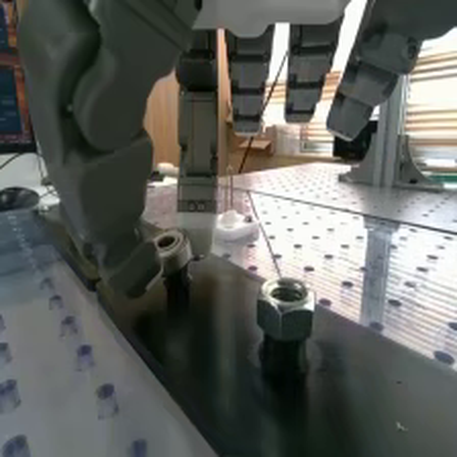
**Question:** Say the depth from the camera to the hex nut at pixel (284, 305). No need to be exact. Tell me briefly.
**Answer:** It's roughly 3 inches from the lens.

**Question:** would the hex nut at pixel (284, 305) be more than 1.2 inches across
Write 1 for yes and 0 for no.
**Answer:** 0

